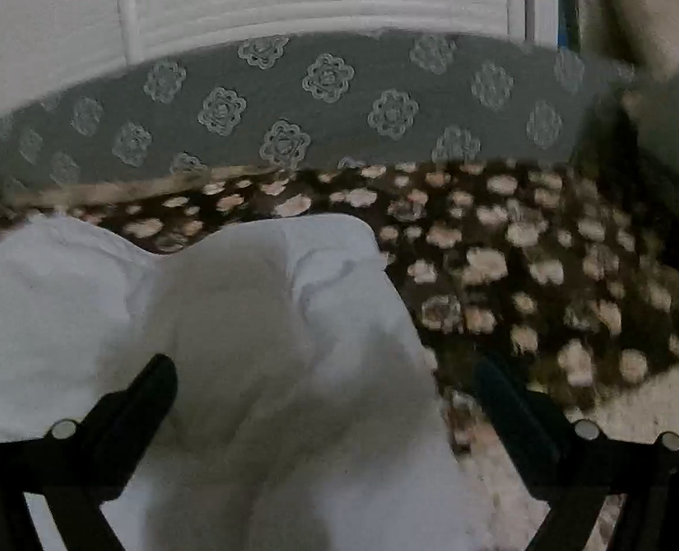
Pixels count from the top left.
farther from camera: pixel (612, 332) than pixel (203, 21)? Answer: no
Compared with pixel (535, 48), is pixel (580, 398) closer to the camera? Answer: yes
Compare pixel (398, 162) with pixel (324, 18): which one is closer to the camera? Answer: Pixel (398, 162) is closest.
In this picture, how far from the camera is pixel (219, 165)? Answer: Somewhere near 22.1 inches.
